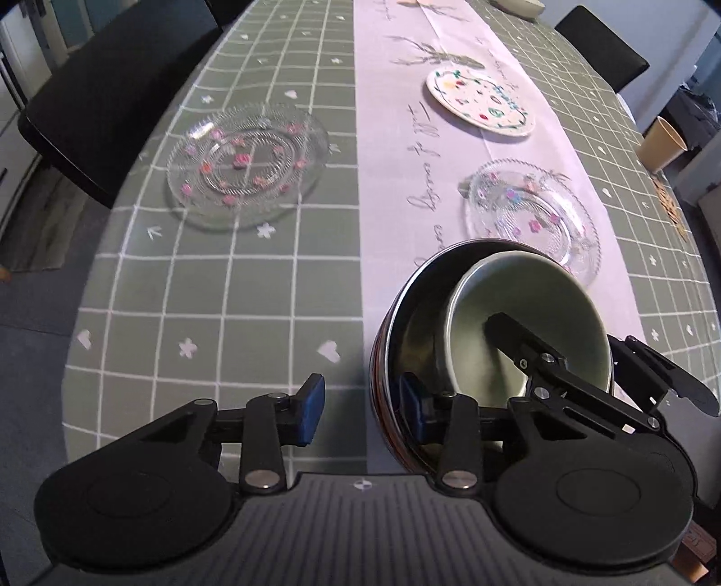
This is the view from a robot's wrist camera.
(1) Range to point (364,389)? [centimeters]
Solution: The camera is 22.0cm from point (364,389).
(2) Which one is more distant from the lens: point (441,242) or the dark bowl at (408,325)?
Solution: Point (441,242).
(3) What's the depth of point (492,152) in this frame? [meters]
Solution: Depth: 0.324m.
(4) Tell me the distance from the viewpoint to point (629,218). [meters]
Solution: It's roughly 0.325m from the lens.
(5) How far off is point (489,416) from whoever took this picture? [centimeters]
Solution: Around 9.3cm.
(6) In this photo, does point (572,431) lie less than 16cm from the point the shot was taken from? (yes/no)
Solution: yes
